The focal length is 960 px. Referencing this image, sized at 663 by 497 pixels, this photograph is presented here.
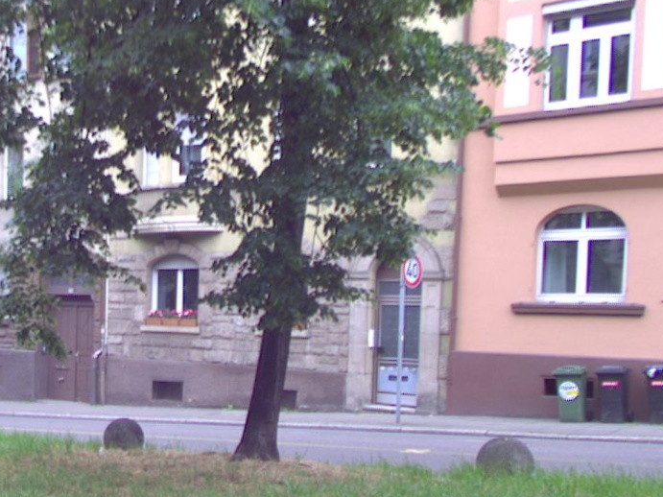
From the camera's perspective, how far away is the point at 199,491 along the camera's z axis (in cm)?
716

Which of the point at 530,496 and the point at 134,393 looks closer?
the point at 530,496

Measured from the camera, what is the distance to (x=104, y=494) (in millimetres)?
7217

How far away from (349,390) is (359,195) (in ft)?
41.6

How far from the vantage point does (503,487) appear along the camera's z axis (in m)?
7.55

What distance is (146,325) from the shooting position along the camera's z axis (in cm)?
2270

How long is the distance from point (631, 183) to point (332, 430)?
6334 millimetres

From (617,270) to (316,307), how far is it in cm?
1157

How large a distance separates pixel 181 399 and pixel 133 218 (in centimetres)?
1466

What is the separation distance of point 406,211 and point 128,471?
129 inches

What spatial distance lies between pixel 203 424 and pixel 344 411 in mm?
2993

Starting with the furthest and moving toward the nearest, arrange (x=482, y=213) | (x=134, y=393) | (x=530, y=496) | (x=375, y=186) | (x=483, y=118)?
(x=134, y=393)
(x=482, y=213)
(x=483, y=118)
(x=375, y=186)
(x=530, y=496)

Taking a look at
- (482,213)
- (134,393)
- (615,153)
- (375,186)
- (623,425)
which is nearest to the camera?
(375,186)

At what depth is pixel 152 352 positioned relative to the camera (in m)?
22.5

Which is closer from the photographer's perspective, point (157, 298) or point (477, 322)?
point (477, 322)

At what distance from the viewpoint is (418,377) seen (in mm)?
19606

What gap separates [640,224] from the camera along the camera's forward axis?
17.6 meters

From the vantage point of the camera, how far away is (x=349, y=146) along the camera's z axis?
8870 mm

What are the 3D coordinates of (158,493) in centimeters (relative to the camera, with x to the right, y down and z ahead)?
(-129, 181, 709)

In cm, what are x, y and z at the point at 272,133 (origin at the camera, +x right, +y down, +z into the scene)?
(-57, -104, 924)

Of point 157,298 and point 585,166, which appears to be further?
point 157,298

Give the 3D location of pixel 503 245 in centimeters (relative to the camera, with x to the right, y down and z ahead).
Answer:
(299, -1, 1864)

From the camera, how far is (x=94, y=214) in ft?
28.8
